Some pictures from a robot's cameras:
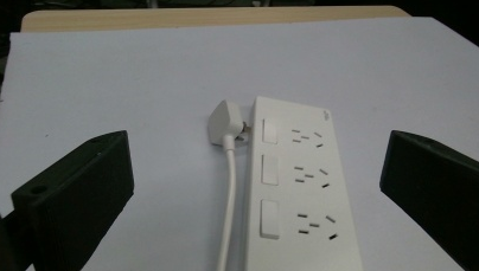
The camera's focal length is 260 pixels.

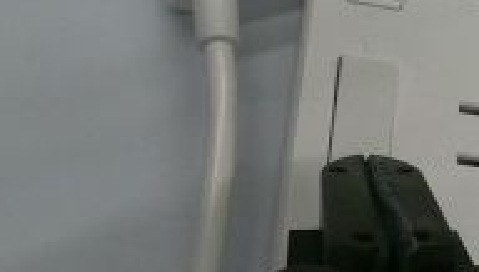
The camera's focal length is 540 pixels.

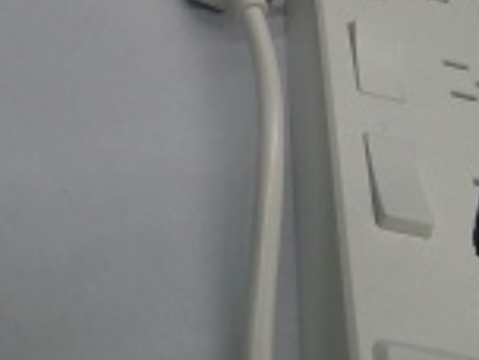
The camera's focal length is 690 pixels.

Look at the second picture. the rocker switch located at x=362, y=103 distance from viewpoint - 123 millimetres
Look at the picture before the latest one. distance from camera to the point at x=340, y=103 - 123 millimetres
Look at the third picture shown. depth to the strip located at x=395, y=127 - 200 millimetres
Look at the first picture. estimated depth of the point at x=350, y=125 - 312 millimetres
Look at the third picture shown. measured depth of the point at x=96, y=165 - 190 millimetres
